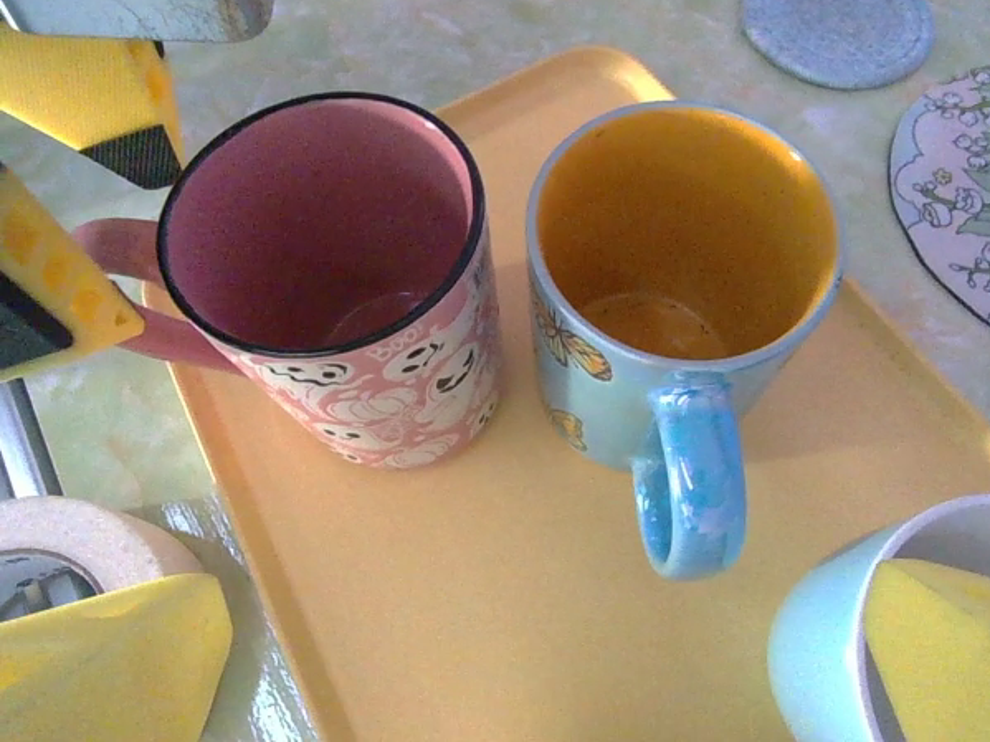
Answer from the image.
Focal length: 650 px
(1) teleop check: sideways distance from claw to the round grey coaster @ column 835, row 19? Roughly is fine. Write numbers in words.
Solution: one hundred sixty-eight millimetres right
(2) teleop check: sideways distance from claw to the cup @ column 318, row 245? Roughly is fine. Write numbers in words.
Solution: eighty-one millimetres left
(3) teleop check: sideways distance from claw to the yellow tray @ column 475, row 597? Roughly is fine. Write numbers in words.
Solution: twenty-four millimetres left
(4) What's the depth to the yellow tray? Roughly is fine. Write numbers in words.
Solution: two hundred thirty-nine millimetres
